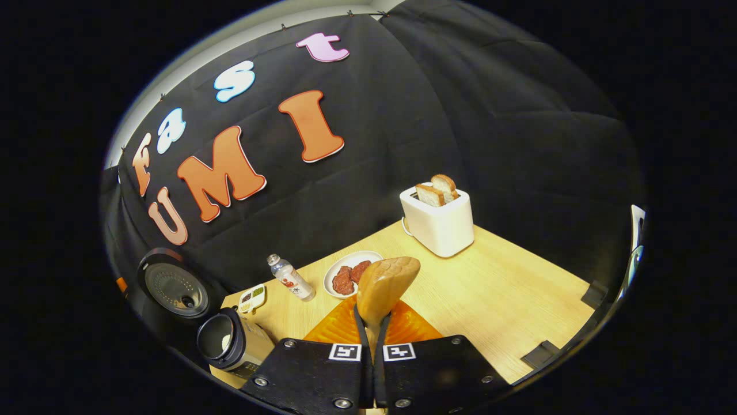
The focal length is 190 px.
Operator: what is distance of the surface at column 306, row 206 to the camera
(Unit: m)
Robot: 0.650 m, roughly.
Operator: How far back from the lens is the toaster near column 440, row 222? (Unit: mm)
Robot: Roughly 367 mm from the viewpoint.
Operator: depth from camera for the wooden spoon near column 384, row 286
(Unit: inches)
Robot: The wooden spoon near column 384, row 286 sits about 3.6 in away.
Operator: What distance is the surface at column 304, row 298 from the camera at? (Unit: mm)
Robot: It's about 467 mm away.
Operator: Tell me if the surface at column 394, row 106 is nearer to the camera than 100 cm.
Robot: Yep.
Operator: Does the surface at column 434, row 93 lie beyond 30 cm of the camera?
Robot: Yep.
